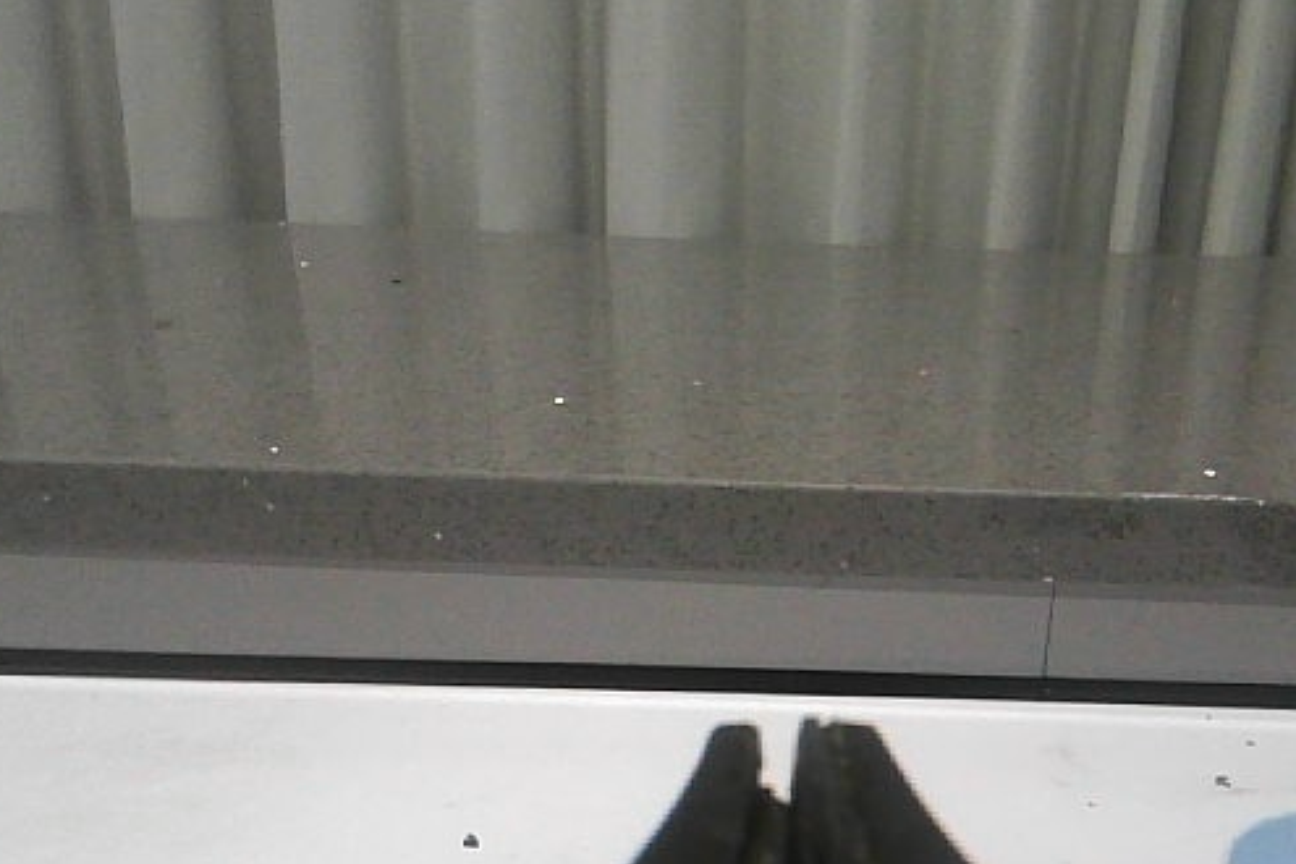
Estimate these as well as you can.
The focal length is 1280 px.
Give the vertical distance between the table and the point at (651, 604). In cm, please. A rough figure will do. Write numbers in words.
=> four centimetres
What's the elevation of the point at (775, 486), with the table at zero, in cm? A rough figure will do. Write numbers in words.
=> nine centimetres
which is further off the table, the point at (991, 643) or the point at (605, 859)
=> the point at (991, 643)
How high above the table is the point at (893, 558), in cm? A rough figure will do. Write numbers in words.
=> six centimetres
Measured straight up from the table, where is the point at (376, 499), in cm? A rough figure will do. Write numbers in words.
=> eight centimetres
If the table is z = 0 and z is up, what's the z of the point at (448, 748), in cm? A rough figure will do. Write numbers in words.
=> zero centimetres
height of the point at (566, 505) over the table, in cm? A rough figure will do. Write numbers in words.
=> eight centimetres
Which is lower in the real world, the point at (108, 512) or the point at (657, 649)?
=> the point at (657, 649)
